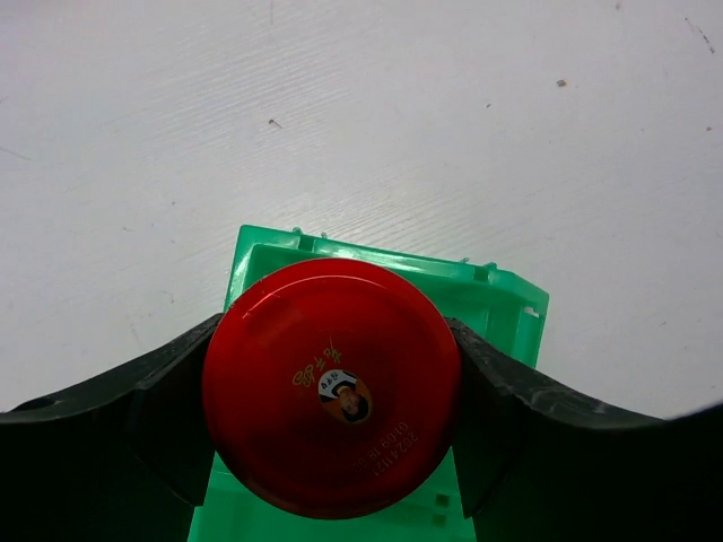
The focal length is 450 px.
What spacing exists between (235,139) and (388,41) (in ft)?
0.425

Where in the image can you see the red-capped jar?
(332, 378)

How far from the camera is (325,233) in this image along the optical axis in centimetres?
30.3

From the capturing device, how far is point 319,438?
106mm

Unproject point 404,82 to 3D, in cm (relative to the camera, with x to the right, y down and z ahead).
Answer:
(3.7, -13.6, 31.2)

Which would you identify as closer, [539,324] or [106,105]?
[539,324]

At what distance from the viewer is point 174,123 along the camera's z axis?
309 mm

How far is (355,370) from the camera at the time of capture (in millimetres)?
107

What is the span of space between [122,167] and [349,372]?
0.897 feet

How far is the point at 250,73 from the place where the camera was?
0.312 metres

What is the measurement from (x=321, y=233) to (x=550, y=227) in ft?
0.517

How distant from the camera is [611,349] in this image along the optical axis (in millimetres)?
297

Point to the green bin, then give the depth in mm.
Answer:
[503,298], 245 mm

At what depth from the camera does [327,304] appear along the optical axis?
0.108m

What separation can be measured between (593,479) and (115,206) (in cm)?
32.4

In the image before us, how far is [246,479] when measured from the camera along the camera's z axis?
0.350 ft

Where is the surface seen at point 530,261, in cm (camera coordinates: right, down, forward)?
(12.1, -1.0, 30.2)

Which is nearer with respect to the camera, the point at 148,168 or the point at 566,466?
the point at 566,466
